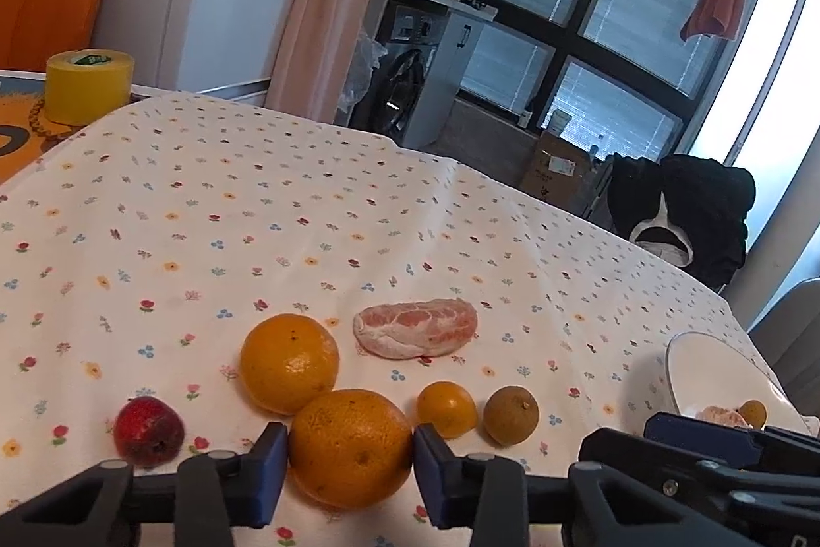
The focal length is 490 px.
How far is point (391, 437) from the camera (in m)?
0.145
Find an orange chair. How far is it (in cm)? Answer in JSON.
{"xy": [29, 3], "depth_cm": 66.3}
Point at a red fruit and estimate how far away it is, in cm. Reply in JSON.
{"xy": [149, 430], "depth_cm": 14.9}
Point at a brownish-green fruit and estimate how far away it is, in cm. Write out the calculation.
Location: (511, 414)
Edges: (488, 437), (531, 394)
Apparent span = sqrt((531 - 488)^2 + (437 - 394)^2) = 61 px
True span: about 2.8 cm
Depth = focal length * true span / apparent span = 490 * 2.8 / 61 = 22.5 cm
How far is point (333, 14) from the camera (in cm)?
100.1
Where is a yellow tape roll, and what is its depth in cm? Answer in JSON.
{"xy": [89, 86], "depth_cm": 32.4}
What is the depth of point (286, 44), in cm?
100.7
